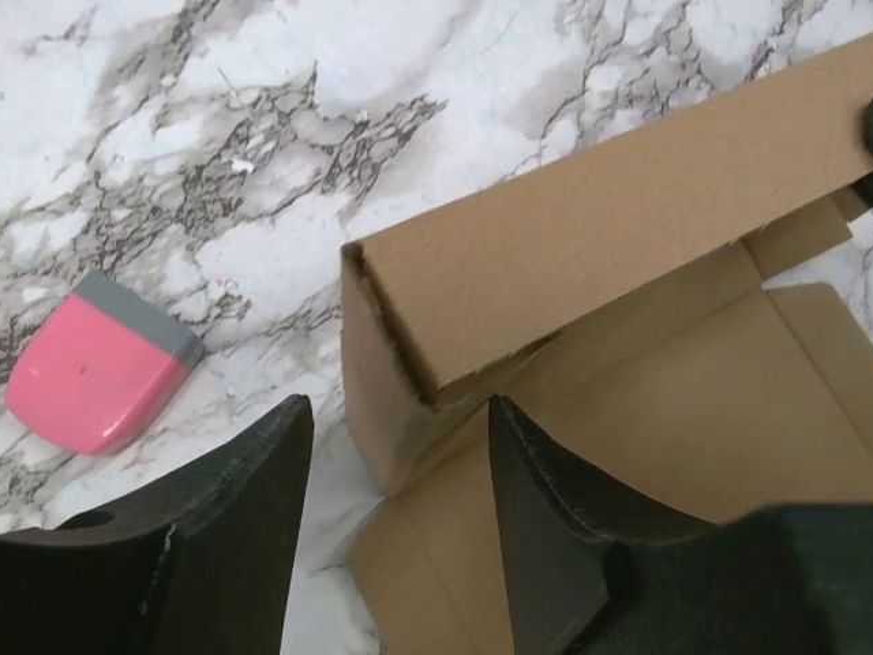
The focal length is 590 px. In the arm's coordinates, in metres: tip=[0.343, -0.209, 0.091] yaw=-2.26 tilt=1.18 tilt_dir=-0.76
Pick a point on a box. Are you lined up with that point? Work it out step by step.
Box: pixel (564, 292)
Going straight down, the gripper lands at: (398, 409)
Gap right in the image ≈ 0.020 m
Gap up in the image ≈ 0.011 m
Image right, in the arm's axes = (cos(yaw), sin(yaw)) = (cos(-2.26), sin(-2.26)) = (-0.636, -0.772)
Image up, in the arm's axes = (-sin(yaw), cos(yaw)) = (0.772, -0.636)
Move = gap right × image right + gap up × image up = 0.020 × (-0.636, -0.772) + 0.011 × (0.772, -0.636) = (-0.004, -0.022) m
Target = tip + move = (0.343, -0.209) + (-0.004, -0.022) = (0.339, -0.231) m
Distance to move = √((-0.004)² + (-0.022)²) = 0.022 m
Lined up (within 0.02 m)? 0.022 ≥ 0.02, so no
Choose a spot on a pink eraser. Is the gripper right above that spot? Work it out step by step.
Pink eraser: pixel (105, 362)
Going straight down, the gripper lands at: (398, 409)
Gap right in the image ≈ -0.087 m
Gap up in the image ≈ 0.021 m
Image right, in the arm's axes = (cos(yaw), sin(yaw)) = (cos(-2.26), sin(-2.26)) = (-0.636, -0.772)
Image up, in the arm's axes = (-sin(yaw), cos(yaw)) = (0.772, -0.636)
Move = gap right × image right + gap up × image up = -0.087 × (-0.636, -0.772) + 0.021 × (0.772, -0.636) = (0.072, 0.054) m
Target = tip + move = (0.343, -0.209) + (0.072, 0.054) = (0.415, -0.155) m
Distance to move = √(0.072² + 0.054²) = 0.090 m
Lined up (within 0.02 m)? 0.090 ≥ 0.02, so no
